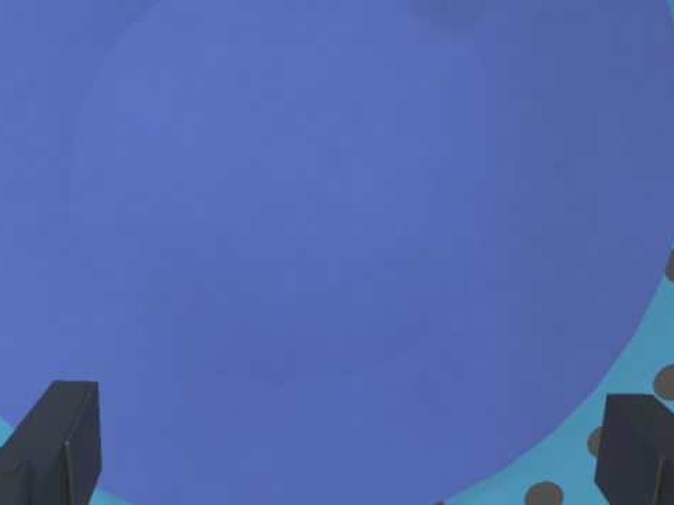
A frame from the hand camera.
Query: hand lined up w/ the point at (490, 260) to within 1 inch?
[a] No [b] Yes
Result: [a]
Query: The plate at (292, 226): lateral and vertical shift needed to align the TCP (inches)?
Result: Left 0.3 inches and up 0.1 inches
Query: From what the wrist cam shows, up or down to be dead-on the point at (334, 131)?
[a] down [b] up
Result: [b]
Query: Distance from the jaw tips to the plate at (292, 226) along the approach axis?
[a] 5.1 inches [b] 2.5 inches [c] 1.2 inches
Result: [a]
Query: Would the point at (334, 131) remain out ahead of the end effector after it moves 8.6 inches forward?
[a] No [b] Yes
Result: [a]
Query: From the tips of the fingers, how far forward along the approach axis is the point at (490, 260)?
[a] 12.5 inches [b] 5.2 inches [c] 8.1 inches
Result: [b]
